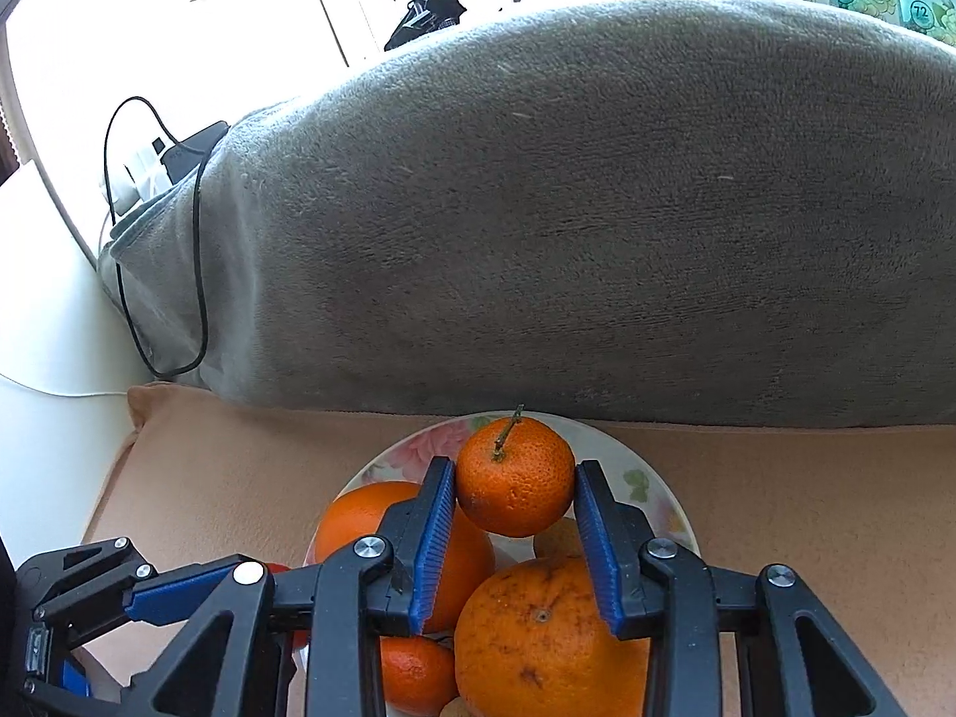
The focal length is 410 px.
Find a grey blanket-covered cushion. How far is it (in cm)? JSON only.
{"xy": [607, 214], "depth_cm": 10.8}
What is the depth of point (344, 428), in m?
0.25
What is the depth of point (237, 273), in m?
0.18
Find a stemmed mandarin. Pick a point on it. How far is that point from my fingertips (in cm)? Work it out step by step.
Where the fingertips would meet: at (513, 478), depth ≈ 12.9 cm
Stemmed mandarin: at (516, 479), depth ≈ 10.5 cm
Ahead = object depth - fingertip depth = 10.5 - 12.9 = -2.4 cm
Right of the fingertips ≈ 0.1 cm
Down from the fingertips ≈ -0.7 cm
Straight-line distance = √(ahead² + right² + down²) = √((-2.4)² + 0.1² + (-0.7)²) = 2.5 cm
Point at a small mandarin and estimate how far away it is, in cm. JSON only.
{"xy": [415, 678], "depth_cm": 11.4}
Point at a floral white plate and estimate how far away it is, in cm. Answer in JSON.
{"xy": [647, 472], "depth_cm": 15.5}
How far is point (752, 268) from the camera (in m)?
0.11
